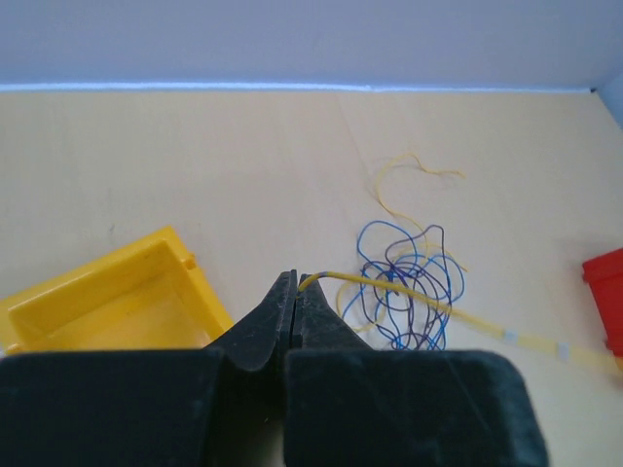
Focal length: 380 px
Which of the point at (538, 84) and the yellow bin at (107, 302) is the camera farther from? The point at (538, 84)
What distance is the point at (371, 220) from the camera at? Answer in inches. Around 17.2 inches
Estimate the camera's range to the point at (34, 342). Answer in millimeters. Around 240 millimeters
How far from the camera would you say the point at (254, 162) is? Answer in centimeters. Around 41.6 centimeters
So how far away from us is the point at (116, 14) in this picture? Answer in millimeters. Around 335 millimeters
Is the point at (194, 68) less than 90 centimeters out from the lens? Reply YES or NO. YES
